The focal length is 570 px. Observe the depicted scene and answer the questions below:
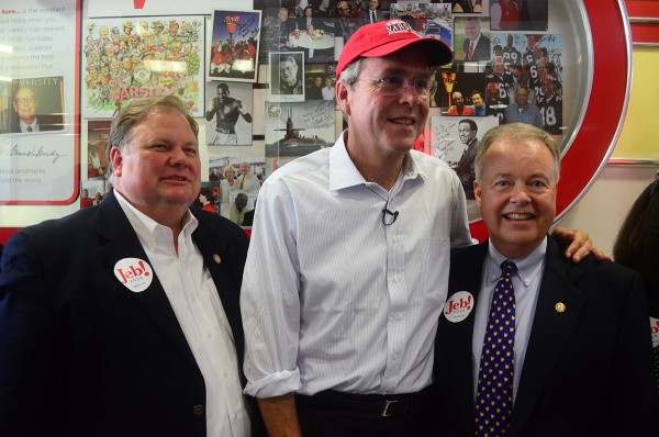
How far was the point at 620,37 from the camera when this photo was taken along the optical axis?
216 centimetres

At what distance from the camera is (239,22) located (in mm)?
2307

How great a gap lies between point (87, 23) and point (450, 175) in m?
1.62

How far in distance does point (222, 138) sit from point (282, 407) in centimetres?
118

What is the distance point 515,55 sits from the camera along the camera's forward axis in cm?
229

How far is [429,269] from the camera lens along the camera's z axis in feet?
5.52

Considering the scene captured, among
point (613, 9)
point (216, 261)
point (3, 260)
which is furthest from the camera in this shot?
point (613, 9)

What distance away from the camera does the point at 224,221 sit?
6.77ft

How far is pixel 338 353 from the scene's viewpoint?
1604 millimetres

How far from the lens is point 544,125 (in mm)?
2268

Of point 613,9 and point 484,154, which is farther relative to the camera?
point 613,9

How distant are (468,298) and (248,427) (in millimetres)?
749

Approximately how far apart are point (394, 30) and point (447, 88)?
2.30 ft

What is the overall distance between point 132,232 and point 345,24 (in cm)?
123

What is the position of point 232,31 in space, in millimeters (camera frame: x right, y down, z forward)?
(-391, -753, 2307)

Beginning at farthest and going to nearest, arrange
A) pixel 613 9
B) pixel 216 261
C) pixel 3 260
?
pixel 613 9, pixel 216 261, pixel 3 260

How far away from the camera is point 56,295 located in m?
1.45

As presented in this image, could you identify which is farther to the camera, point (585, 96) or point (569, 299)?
point (585, 96)

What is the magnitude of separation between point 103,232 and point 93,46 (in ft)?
3.72

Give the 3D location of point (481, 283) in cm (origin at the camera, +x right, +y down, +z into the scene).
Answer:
(45, 19, 170)

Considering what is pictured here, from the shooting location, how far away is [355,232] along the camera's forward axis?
1.66 metres

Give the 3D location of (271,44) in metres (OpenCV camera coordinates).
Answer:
(-0.23, -0.70, 2.31)

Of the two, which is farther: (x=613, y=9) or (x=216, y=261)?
(x=613, y=9)
